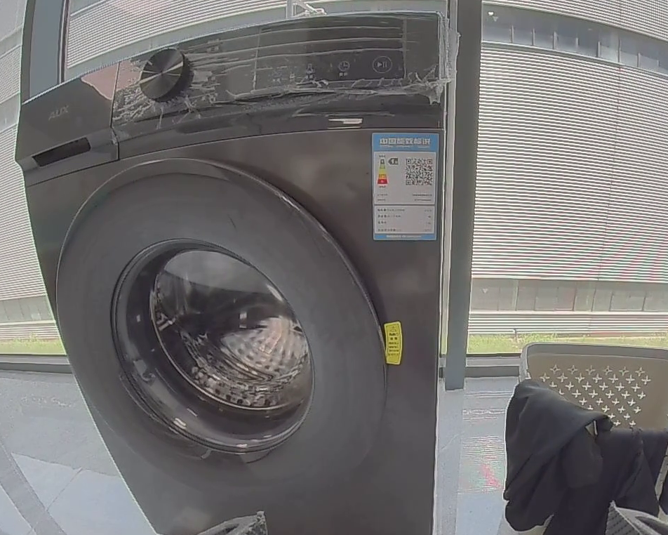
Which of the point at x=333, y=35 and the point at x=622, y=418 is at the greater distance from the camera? The point at x=622, y=418
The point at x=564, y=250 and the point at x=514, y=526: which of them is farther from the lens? The point at x=564, y=250
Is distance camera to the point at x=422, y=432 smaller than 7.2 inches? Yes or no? No
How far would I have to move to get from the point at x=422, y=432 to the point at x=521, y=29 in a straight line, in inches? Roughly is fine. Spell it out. Forty-six inches
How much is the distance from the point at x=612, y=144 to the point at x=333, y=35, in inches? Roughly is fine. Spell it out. Forty-three inches
